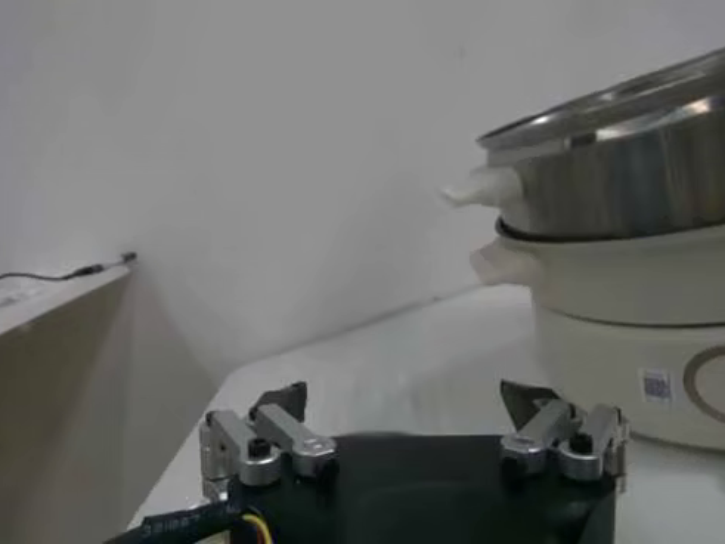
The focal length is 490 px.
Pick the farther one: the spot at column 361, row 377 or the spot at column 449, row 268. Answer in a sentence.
In this photo, of the spot at column 361, row 377 and the spot at column 449, row 268, the more distant one is the spot at column 449, row 268.
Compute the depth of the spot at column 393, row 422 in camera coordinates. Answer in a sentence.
The spot at column 393, row 422 is at a depth of 45.4cm.
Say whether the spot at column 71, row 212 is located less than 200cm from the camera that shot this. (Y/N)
Y
